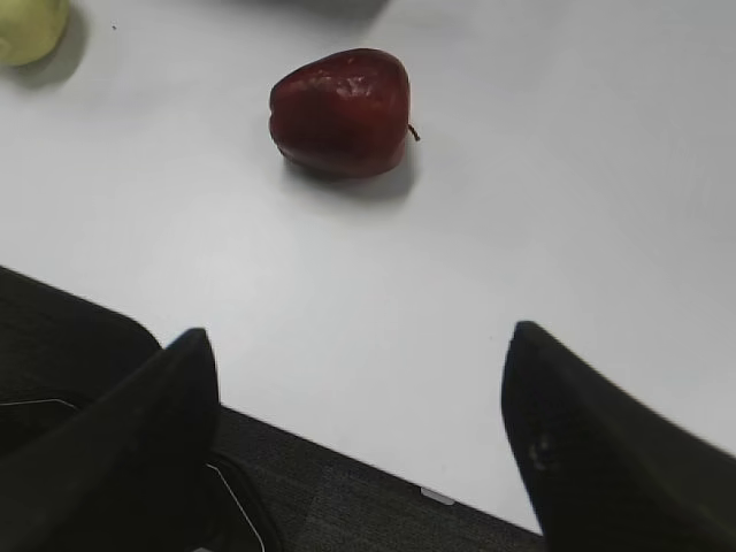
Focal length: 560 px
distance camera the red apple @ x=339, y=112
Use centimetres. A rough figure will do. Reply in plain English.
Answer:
In camera coordinates, the red apple @ x=339, y=112 has a depth of 29 cm.
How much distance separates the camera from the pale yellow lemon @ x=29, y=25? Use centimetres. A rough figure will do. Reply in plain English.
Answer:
The pale yellow lemon @ x=29, y=25 is at a depth of 33 cm.
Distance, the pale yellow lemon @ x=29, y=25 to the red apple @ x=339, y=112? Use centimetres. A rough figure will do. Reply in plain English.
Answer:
Straight-line distance, the pale yellow lemon @ x=29, y=25 to the red apple @ x=339, y=112: 19 cm.
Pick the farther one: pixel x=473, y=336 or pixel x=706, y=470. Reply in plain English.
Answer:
Given pixel x=473, y=336 and pixel x=706, y=470, the farther one from the lens is pixel x=473, y=336.
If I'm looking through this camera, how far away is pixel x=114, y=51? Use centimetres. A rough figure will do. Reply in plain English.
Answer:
Looking through the camera, pixel x=114, y=51 is about 37 cm away.
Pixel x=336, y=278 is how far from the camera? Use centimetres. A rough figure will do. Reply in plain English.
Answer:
Pixel x=336, y=278 lies at roughly 33 cm from the camera.
